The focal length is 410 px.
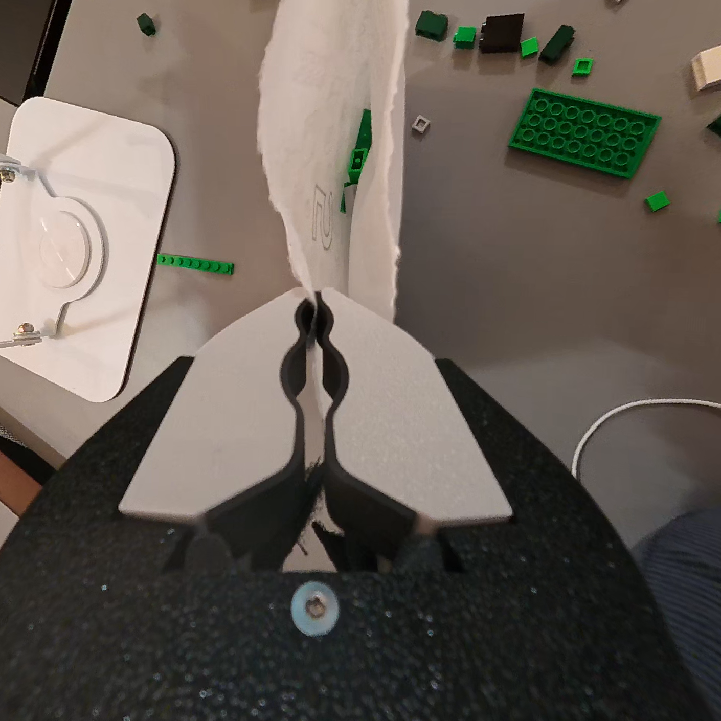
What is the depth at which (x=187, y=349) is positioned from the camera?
0.998 ft

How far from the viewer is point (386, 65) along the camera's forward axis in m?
0.107

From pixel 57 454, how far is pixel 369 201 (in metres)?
0.374

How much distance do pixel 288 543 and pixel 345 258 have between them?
0.233 metres

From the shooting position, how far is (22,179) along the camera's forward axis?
0.300 m

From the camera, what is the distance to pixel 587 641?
57 millimetres

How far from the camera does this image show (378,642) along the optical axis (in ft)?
0.167

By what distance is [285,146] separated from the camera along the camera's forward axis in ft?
0.360

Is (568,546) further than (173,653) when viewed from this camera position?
Yes

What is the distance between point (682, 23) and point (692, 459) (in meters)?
0.228

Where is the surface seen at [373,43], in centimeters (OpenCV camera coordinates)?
(0.3, -9.2, 11.2)

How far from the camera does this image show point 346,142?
5.17 inches

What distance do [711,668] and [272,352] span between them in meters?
0.189

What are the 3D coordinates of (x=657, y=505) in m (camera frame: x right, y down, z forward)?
(0.161, 0.078, 0.261)

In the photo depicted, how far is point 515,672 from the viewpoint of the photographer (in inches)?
1.99

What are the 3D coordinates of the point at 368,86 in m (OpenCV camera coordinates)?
(0.002, -0.089, 0.126)

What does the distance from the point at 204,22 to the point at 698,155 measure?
31.4 cm

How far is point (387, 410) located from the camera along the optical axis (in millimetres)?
85

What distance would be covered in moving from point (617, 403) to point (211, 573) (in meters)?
0.256
